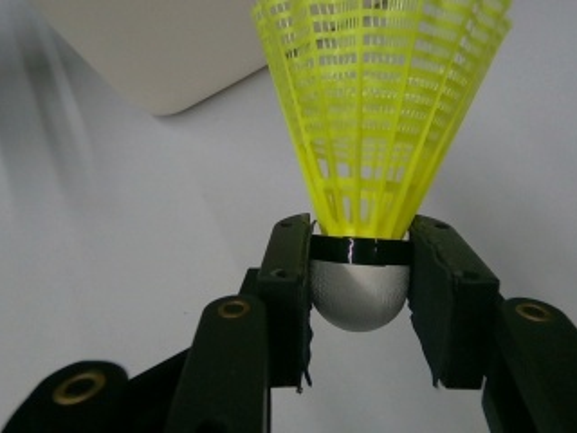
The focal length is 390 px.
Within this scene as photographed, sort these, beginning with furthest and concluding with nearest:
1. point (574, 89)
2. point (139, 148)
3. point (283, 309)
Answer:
point (139, 148) > point (574, 89) > point (283, 309)

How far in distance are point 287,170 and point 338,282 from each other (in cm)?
16.7

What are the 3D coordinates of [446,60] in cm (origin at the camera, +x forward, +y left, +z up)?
(7.5, -3.1, 3.1)

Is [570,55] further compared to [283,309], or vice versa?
[570,55]

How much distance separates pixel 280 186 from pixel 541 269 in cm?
15.1

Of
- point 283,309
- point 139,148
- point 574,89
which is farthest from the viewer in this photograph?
point 139,148

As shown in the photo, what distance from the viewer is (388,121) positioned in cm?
7.9

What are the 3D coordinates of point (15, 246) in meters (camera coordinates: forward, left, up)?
(0.273, 0.180, -0.020)

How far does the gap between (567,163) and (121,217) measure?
270mm

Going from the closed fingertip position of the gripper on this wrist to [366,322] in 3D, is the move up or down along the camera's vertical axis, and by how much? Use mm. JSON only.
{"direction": "down", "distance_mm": 17}

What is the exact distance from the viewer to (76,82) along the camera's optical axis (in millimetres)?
322

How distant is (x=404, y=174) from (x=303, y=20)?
0.037 meters

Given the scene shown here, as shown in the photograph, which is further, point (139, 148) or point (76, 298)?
point (139, 148)

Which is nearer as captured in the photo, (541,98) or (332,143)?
(332,143)

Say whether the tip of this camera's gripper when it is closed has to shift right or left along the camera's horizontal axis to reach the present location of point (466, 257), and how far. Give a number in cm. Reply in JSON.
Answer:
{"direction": "right", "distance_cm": 1.8}

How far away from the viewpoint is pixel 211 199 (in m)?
0.251

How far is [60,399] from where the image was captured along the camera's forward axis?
5.6 centimetres

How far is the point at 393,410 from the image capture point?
0.593 feet

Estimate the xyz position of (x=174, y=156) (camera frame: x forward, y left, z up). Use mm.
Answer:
(271, 77, 41)

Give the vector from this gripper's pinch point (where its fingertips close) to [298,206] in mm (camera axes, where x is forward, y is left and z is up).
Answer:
(123, 12, 12)

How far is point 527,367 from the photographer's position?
53 mm

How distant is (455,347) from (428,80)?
5.2 cm

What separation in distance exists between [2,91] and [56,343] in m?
0.223

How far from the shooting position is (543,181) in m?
0.205

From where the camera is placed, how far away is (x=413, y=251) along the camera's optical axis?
0.288 ft

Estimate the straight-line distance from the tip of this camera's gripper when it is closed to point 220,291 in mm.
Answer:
133

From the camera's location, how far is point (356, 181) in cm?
8.4
